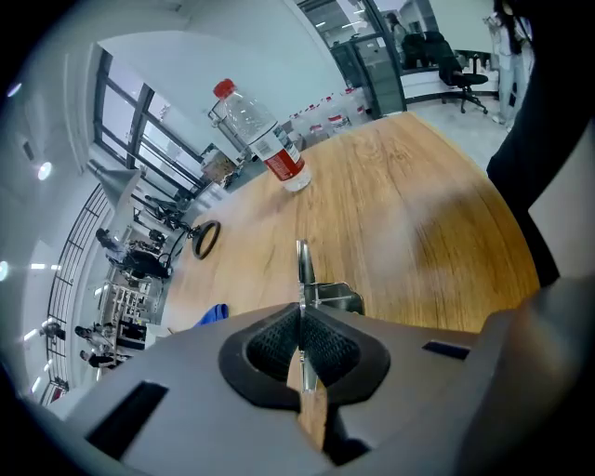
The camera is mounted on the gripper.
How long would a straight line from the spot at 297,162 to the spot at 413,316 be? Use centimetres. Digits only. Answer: 27.9
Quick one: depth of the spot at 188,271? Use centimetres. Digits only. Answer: 42.9
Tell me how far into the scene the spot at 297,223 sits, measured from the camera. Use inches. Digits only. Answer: 9.4
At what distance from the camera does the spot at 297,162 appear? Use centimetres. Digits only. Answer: 24.2
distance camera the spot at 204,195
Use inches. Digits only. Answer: 122.3
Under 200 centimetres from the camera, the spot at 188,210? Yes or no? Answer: No
